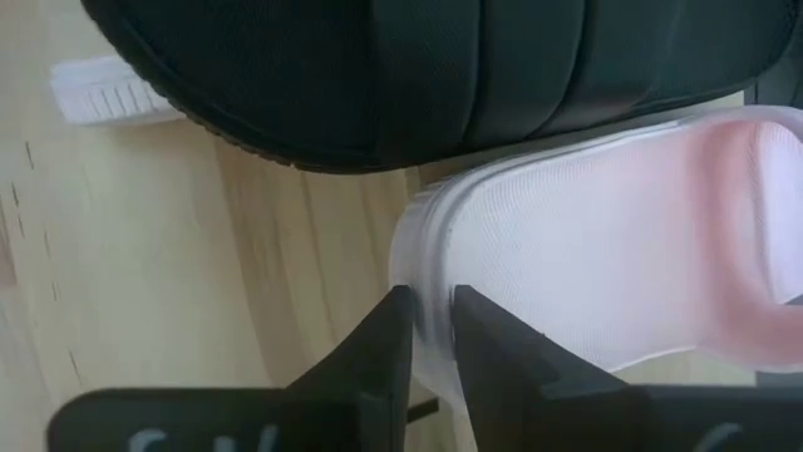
TCP line-up move for the black slide at pixel 358,86 ... left by 2.0 cm and up by 5.3 cm
the pink slide at pixel 622,234 distance along gripper axis ... 4.8 cm
end effector lateral offset to the pink slide at pixel 622,234 ... right by 7.5 cm
